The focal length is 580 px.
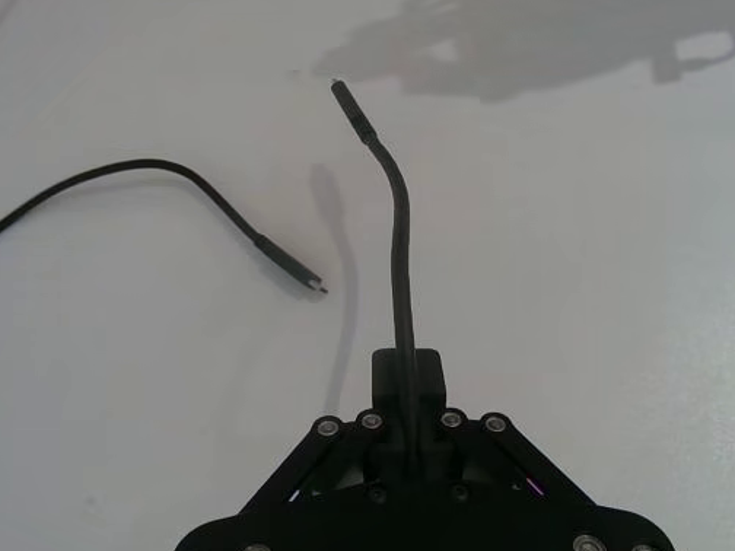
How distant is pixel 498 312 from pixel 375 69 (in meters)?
0.181

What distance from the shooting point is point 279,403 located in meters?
0.240

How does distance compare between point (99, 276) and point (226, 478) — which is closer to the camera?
point (226, 478)

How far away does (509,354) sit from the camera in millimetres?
240

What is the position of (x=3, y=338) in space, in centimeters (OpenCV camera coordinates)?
(-17.9, 3.1, 28.4)

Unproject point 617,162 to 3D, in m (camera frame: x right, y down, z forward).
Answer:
(0.128, -0.058, 0.291)

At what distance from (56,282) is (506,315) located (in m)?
0.226

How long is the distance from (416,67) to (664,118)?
0.142 m

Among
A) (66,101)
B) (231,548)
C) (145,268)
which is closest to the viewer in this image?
(231,548)

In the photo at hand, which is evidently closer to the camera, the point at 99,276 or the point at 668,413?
the point at 668,413

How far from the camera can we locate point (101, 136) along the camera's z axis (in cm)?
35.1

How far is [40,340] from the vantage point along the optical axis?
27.9 centimetres

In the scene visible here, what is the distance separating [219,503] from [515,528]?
0.151 meters

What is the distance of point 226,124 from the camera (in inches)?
13.46

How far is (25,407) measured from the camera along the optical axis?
0.260 meters

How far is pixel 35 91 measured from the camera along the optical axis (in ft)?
1.282

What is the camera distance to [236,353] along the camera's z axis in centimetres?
25.6

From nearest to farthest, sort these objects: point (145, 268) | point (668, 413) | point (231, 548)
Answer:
point (231, 548) < point (668, 413) < point (145, 268)

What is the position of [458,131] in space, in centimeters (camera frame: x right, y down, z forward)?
(5.0, -7.8, 31.5)

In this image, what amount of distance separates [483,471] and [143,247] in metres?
0.225

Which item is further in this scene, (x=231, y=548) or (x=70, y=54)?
(x=70, y=54)

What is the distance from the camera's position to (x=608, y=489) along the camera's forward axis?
207mm

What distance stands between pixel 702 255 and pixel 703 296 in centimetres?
2.2
